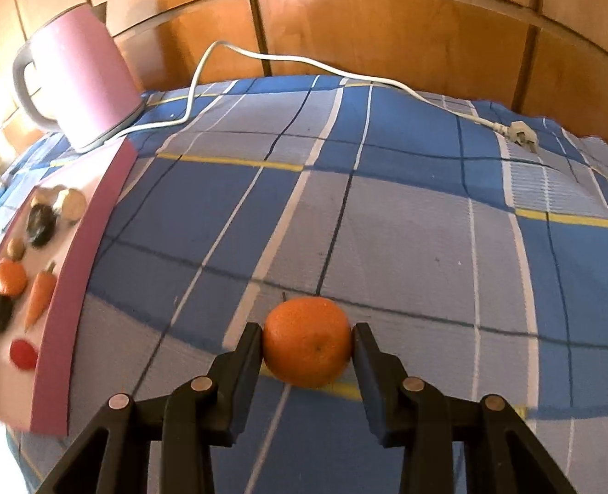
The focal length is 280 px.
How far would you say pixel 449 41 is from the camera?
0.853ft

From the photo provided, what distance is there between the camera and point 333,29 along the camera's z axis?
300mm

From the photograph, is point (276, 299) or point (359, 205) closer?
point (276, 299)

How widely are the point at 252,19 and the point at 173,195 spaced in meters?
0.309

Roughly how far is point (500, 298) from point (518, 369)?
0.149 ft

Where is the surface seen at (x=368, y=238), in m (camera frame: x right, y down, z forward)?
(0.041, -0.006, 0.176)

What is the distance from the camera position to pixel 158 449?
99 mm

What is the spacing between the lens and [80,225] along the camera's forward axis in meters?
0.166

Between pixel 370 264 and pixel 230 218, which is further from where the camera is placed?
pixel 230 218

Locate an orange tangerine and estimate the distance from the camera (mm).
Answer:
(307, 340), 103 mm

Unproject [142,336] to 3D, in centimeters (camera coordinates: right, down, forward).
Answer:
(-9.7, 5.3, 14.4)

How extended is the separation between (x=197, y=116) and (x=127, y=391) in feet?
1.045

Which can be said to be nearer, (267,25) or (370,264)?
(370,264)

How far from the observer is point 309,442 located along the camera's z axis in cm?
10.5

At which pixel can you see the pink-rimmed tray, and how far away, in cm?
[83,264], 16.5 cm

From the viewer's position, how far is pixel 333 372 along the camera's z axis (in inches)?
4.15

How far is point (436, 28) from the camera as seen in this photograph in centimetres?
25.3

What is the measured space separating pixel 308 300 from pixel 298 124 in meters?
0.212

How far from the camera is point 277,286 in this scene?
161mm
